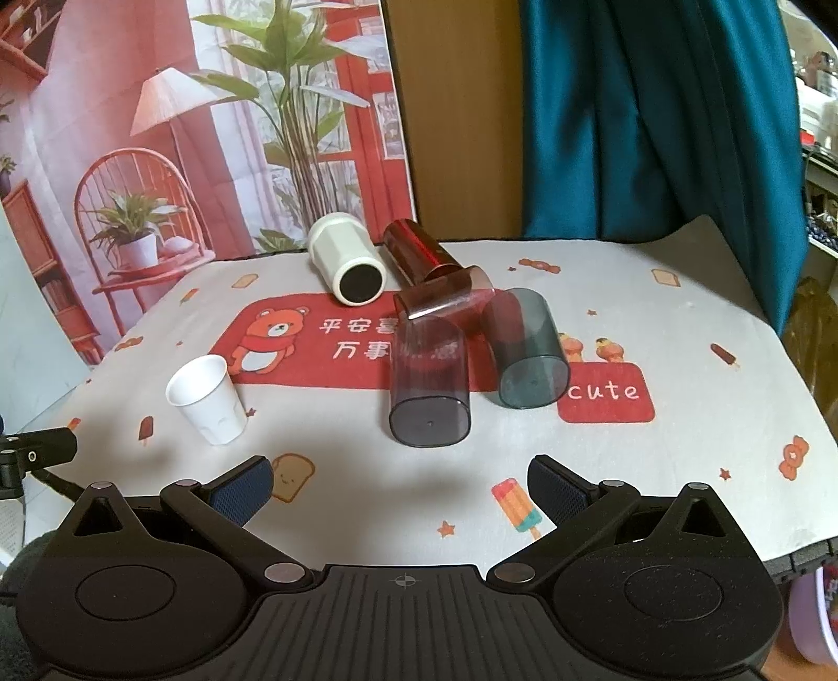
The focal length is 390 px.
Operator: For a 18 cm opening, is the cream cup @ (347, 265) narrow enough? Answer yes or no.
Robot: yes
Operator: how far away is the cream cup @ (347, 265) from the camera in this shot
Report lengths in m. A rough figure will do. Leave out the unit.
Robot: 0.44
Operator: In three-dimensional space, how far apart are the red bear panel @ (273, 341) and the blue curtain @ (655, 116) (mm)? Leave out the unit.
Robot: 564
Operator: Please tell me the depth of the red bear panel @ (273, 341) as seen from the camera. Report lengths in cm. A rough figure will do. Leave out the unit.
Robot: 46
